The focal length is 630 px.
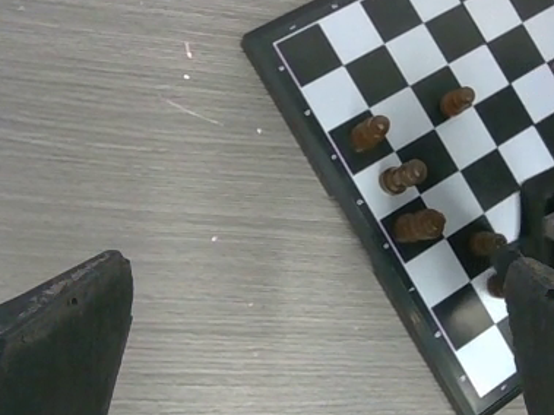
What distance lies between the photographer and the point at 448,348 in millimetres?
384

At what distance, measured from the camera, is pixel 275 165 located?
0.40m

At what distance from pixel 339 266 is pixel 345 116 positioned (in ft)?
0.31

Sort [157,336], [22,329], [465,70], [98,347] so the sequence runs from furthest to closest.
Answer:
[465,70]
[157,336]
[98,347]
[22,329]

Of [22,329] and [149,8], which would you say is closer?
[22,329]

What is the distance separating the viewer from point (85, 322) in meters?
0.12

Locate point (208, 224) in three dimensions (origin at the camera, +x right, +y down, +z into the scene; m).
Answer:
(-0.041, 0.010, 0.389)

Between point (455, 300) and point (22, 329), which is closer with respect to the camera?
point (22, 329)

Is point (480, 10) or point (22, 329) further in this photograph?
point (480, 10)

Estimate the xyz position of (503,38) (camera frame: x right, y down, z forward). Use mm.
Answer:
(152, -113, 410)

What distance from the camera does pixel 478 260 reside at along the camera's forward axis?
392 mm

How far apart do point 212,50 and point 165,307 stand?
161mm

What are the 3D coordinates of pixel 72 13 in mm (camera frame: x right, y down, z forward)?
(-123, -118, 391)

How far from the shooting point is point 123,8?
0.40 m

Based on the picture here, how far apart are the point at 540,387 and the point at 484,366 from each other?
283 mm

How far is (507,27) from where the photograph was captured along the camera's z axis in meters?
0.41

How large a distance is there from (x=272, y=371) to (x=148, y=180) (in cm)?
13.7

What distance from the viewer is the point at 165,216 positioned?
0.39 meters

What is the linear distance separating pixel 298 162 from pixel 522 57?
6.60 inches

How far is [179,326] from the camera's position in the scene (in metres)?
0.38

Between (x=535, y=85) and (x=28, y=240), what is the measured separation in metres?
0.33

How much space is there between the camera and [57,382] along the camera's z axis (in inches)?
4.38

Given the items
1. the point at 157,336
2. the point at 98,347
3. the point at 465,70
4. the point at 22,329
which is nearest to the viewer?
the point at 22,329
